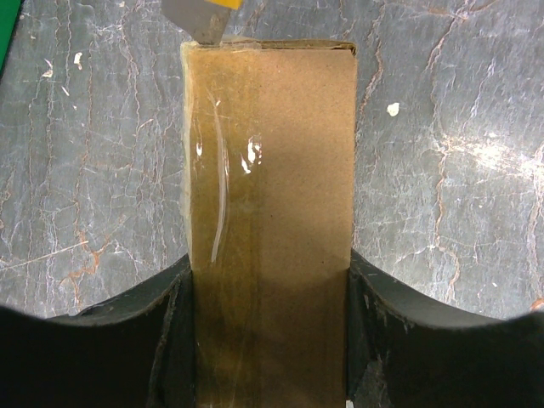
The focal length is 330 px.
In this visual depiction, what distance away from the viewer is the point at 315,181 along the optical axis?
10.0 centimetres

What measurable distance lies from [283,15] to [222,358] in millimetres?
178

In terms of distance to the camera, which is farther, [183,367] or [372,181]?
[372,181]

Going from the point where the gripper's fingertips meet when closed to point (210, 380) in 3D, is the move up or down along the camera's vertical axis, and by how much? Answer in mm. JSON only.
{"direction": "down", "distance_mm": 38}

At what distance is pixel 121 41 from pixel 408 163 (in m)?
0.191

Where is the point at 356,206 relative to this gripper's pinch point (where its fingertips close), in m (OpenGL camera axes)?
(0.048, 0.019, -0.041)

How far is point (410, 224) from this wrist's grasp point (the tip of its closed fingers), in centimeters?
8.5

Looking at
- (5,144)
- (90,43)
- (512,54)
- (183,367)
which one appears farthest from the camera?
(5,144)

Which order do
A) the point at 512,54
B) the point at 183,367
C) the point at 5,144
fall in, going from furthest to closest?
the point at 5,144 → the point at 512,54 → the point at 183,367

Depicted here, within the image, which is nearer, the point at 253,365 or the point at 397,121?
the point at 253,365

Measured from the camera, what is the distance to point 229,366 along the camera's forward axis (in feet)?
0.352

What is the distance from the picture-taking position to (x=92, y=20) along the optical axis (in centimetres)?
21.3

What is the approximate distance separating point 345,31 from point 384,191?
91mm

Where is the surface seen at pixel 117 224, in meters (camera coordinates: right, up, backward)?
(-0.107, -0.014, -0.223)

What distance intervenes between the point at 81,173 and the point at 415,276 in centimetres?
22.3

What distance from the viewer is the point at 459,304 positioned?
184mm

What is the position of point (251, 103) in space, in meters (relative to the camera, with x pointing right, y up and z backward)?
(-0.008, 0.030, -0.098)

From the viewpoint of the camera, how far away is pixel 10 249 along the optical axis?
244mm

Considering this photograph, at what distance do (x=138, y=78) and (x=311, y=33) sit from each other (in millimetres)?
111

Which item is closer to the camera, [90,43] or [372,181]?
[372,181]

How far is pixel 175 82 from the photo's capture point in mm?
205

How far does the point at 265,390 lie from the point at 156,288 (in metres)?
0.051

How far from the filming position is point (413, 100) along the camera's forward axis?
0.586 ft

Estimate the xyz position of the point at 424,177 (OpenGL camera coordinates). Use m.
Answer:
(0.080, 0.015, -0.181)

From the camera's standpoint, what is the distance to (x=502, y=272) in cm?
17.8

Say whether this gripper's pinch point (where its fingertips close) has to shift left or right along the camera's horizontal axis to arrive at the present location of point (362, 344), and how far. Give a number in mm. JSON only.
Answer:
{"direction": "right", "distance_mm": 27}

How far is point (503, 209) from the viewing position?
0.175 m
